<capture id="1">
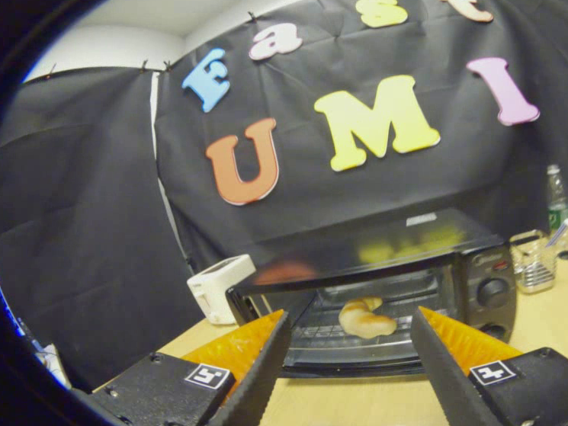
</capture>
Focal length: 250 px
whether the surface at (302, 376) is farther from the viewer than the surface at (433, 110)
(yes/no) No.
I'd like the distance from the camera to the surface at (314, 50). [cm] 74.6
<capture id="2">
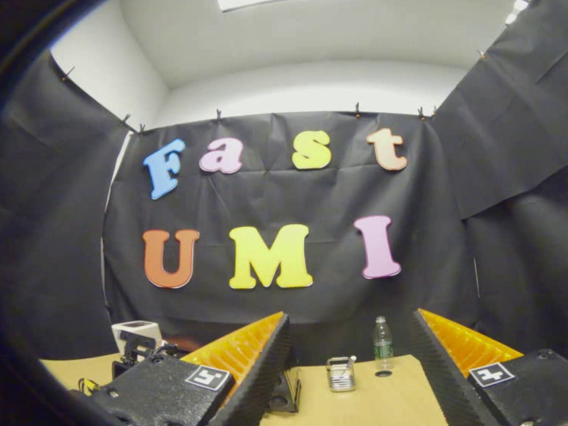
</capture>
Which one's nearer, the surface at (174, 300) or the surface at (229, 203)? surface at (174, 300)
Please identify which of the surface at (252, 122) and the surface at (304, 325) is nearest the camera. surface at (304, 325)
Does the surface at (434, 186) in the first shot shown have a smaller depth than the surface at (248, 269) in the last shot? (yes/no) Yes.
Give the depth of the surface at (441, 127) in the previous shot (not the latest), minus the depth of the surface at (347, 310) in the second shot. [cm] -31.2
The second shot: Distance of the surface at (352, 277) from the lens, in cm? 94.7
